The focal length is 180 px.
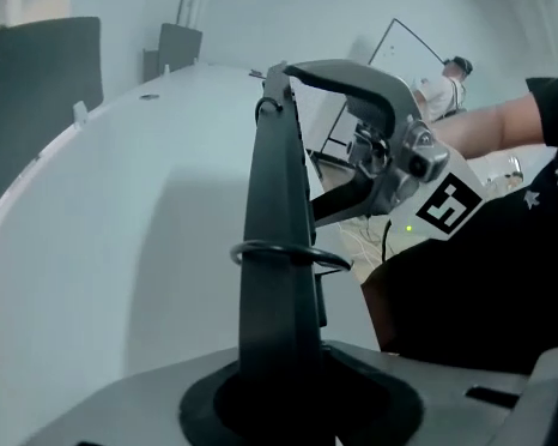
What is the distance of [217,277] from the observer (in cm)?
17.8

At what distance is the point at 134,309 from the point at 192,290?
58 millimetres

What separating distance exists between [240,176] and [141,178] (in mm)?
152

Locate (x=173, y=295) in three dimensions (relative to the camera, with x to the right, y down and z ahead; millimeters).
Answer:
(-103, 66, 152)

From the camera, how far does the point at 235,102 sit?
58.4 cm

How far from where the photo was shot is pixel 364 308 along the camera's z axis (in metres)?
0.203

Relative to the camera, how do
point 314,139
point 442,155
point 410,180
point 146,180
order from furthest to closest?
point 314,139 > point 146,180 > point 410,180 > point 442,155

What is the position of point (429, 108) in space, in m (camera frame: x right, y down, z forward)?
(1.048, -0.883, 0.980)

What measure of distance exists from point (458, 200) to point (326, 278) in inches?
6.64

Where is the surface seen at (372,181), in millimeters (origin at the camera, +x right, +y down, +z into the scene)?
(90, -43, 164)

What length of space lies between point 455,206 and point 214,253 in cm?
25.0

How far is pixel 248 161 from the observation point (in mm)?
343

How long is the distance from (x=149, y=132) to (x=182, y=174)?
17.6 centimetres

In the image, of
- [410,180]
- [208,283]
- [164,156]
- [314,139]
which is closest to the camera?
[410,180]

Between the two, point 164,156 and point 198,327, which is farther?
point 164,156

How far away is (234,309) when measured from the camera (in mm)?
160

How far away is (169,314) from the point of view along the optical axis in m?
0.139

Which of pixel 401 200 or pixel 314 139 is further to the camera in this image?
pixel 314 139

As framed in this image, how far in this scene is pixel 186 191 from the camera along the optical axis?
0.245 metres

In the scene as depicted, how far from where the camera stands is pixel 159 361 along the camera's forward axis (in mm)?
110

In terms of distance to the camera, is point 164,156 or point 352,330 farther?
point 164,156

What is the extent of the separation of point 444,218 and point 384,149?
0.089 metres

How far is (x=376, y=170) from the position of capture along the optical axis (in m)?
0.162
